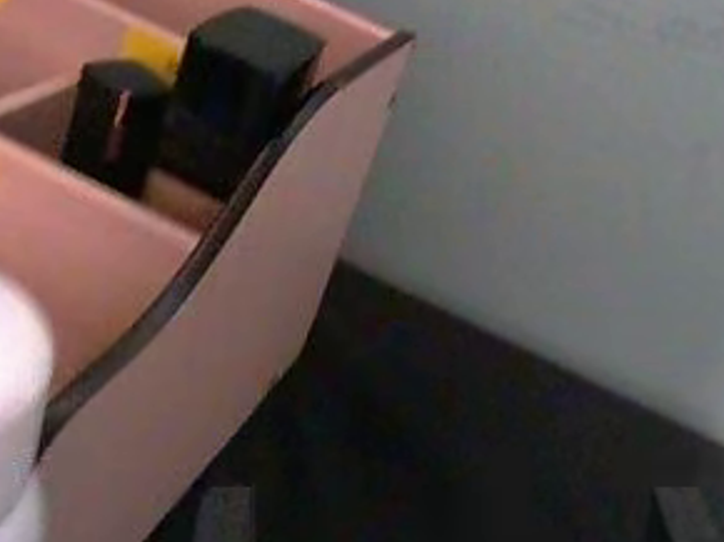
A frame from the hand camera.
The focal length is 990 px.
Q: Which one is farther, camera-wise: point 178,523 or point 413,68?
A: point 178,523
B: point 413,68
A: B
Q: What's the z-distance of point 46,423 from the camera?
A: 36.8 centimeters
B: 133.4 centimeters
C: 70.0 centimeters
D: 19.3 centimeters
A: D
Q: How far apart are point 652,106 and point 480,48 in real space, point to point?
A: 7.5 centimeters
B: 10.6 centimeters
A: A
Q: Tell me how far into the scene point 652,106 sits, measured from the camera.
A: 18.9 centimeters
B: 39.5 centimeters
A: B
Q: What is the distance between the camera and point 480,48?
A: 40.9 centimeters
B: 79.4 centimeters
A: A
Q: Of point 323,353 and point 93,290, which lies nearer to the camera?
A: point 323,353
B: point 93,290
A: B
